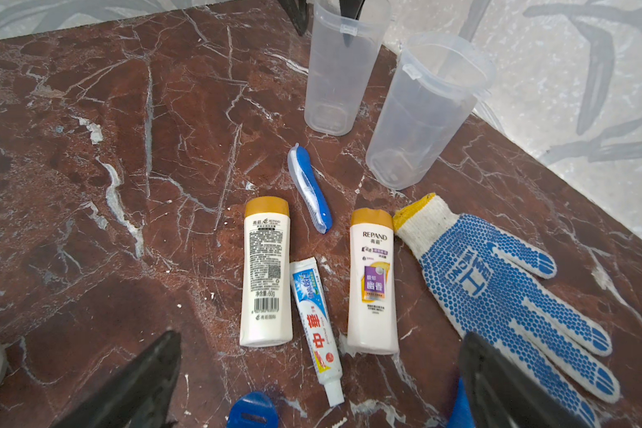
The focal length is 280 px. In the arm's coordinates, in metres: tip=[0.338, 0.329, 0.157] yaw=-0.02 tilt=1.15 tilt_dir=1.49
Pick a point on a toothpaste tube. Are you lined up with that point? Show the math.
Toothpaste tube: pixel (315, 311)
Going straight down, the gripper lands at: (292, 387)
Offset right in the picture ≈ 0.015 m
Offset up in the picture ≈ 0.047 m
Picture right, in the arm's axes = (cos(yaw), sin(yaw)) = (cos(-0.02), sin(-0.02)) = (1.000, -0.020)
Picture up, in the arm's axes = (-sin(yaw), cos(yaw)) = (0.020, 1.000)
Move = offset right × picture right + offset up × picture up = 0.015 × (1.000, -0.020) + 0.047 × (0.020, 1.000) = (0.016, 0.047) m
Goal = tip + move = (0.338, 0.329) + (0.016, 0.047) = (0.354, 0.376) m
Length of the move = √(0.016² + 0.047²) = 0.050 m
Lined up (within 0.02 m)? 0.050 ≥ 0.02, so no
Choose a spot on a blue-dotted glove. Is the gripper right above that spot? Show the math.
Blue-dotted glove: pixel (497, 286)
Going straight down, the gripper lands at: (292, 387)
Offset right in the picture ≈ 0.196 m
Offset up in the picture ≈ 0.080 m
Picture right, in the arm's axes = (cos(yaw), sin(yaw)) = (cos(-0.02), sin(-0.02)) = (1.000, -0.020)
Picture up, in the arm's axes = (-sin(yaw), cos(yaw)) = (0.020, 1.000)
Move = offset right × picture right + offset up × picture up = 0.196 × (1.000, -0.020) + 0.080 × (0.020, 1.000) = (0.198, 0.076) m
Goal = tip + move = (0.338, 0.329) + (0.198, 0.076) = (0.536, 0.405) m
Length of the move = √(0.198² + 0.076²) = 0.212 m
Lined up (within 0.02 m)? 0.212 ≥ 0.02, so no
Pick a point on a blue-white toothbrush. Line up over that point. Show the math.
Blue-white toothbrush: pixel (311, 187)
Going straight down, the gripper lands at: (292, 387)
Offset right in the picture ≈ 0.008 m
Offset up in the picture ≈ 0.163 m
Picture right, in the arm's axes = (cos(yaw), sin(yaw)) = (cos(-0.02), sin(-0.02)) = (1.000, -0.020)
Picture up, in the arm's axes = (-sin(yaw), cos(yaw)) = (0.020, 1.000)
Move = offset right × picture right + offset up × picture up = 0.008 × (1.000, -0.020) + 0.163 × (0.020, 1.000) = (0.011, 0.163) m
Goal = tip + move = (0.338, 0.329) + (0.011, 0.163) = (0.349, 0.492) m
Length of the move = √(0.011² + 0.163²) = 0.163 m
Lined up to begin with (within 0.02 m)? 0.163 ≥ 0.02, so no
